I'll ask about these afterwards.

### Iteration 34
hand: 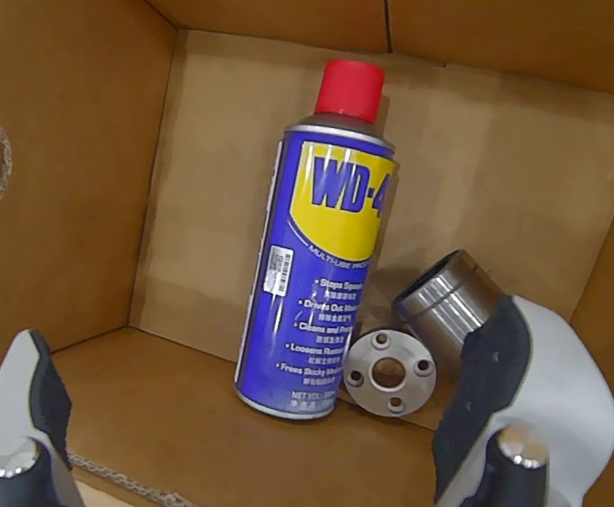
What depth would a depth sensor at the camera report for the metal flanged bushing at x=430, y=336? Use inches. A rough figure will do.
9


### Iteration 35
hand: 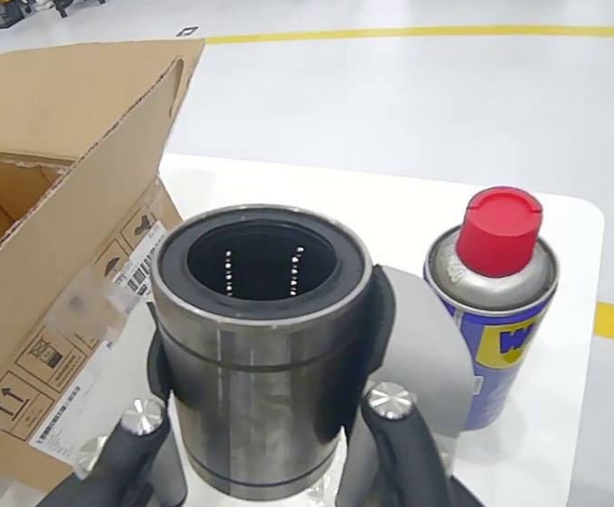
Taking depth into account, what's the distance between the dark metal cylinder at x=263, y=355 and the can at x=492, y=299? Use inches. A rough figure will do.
6


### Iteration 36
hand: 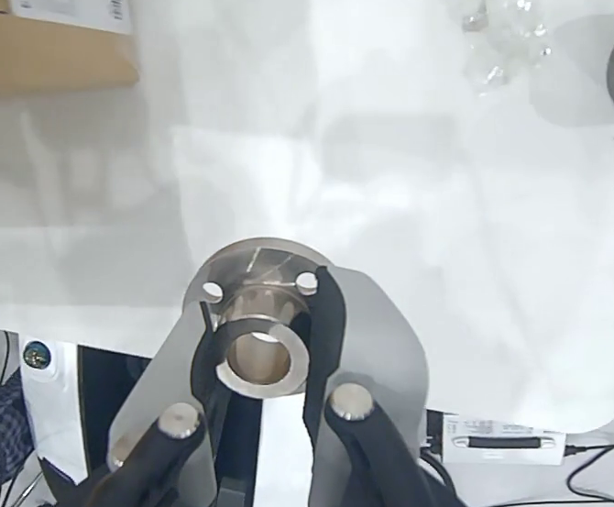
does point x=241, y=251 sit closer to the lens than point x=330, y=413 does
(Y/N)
N.

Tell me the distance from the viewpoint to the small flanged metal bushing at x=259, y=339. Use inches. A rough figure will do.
5

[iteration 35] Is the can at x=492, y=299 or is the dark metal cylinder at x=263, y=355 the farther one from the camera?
can

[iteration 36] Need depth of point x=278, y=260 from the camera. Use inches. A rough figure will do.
5

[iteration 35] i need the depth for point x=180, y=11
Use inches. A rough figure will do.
136

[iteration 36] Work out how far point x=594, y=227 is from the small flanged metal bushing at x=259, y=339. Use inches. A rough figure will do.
9

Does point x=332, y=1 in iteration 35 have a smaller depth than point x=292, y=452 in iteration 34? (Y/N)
N.

